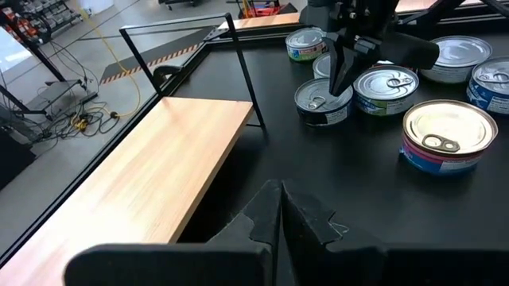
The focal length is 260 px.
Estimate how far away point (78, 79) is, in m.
2.926
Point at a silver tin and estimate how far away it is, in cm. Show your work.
Location: (324, 110)
Endpoints: (295, 102), (351, 102)
Apparent size = 351 - 295 = 56 px
True size ≈ 8.0 cm
Distance from the camera = focal length * true size / apparent size = 260 * 8.0 / 56 = 37.1 cm
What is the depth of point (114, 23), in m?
4.505
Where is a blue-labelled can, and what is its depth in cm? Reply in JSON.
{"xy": [449, 129], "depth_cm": 27.9}
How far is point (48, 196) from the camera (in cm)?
182.9
